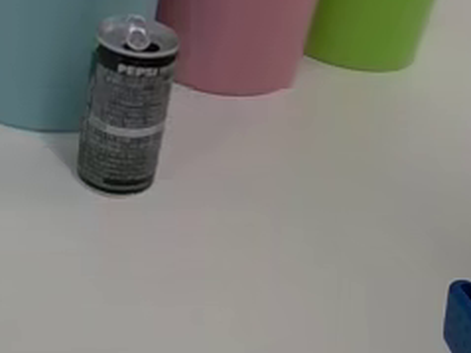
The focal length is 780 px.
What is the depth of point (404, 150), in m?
0.60
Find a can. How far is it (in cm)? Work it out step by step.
Pixel: (131, 77)
Edge pixels: (112, 191), (141, 16)
Size in pixels = √((141 - 112)² + (191 - 16)²) = 177 px
Real size ≈ 11.1 cm
Depth = focal length × real size / size in pixels = 780 × 11.1 / 177 = 48.9 cm
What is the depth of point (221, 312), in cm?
40.7
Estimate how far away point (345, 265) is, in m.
0.46
